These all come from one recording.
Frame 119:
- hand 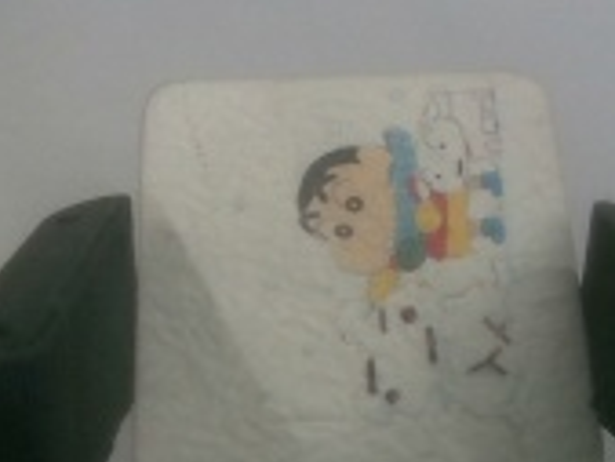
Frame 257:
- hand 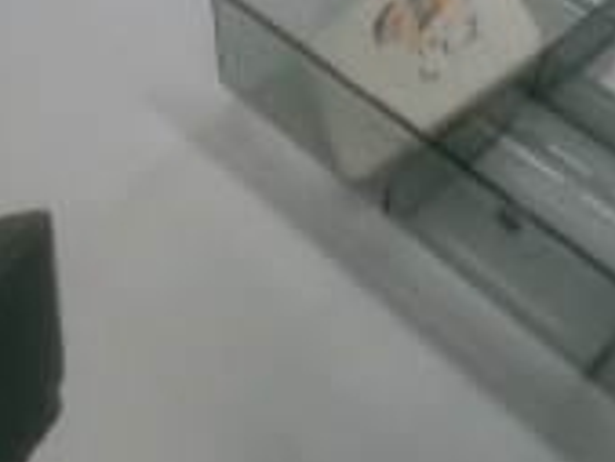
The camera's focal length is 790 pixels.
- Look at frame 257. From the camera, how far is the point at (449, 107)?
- 19.1 centimeters
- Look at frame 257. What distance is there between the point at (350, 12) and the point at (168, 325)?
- 10.4 centimeters
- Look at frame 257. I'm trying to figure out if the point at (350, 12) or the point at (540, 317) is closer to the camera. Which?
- The point at (540, 317)
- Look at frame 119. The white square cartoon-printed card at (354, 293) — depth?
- 9.1 centimeters
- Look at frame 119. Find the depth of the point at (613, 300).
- 8.6 centimeters
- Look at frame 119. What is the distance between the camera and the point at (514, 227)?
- 9.3 centimeters
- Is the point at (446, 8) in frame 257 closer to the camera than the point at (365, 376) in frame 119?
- No
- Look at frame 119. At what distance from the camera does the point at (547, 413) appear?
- 8.8 centimeters
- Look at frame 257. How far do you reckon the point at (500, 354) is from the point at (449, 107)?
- 6.0 centimeters
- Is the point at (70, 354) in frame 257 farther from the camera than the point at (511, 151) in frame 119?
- Yes
